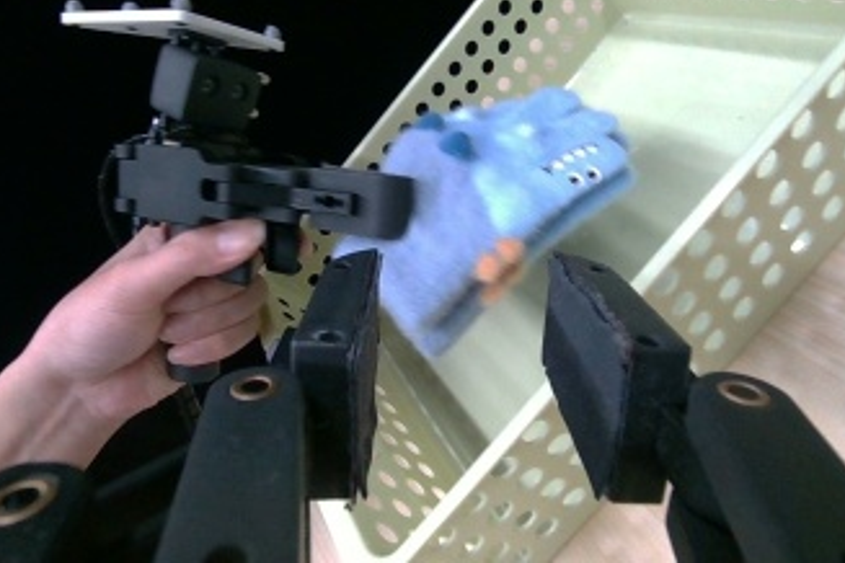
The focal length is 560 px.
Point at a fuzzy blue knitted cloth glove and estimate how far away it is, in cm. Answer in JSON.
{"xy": [515, 166], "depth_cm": 20.9}
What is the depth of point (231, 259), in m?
0.23
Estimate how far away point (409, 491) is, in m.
0.22
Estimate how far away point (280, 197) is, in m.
0.21
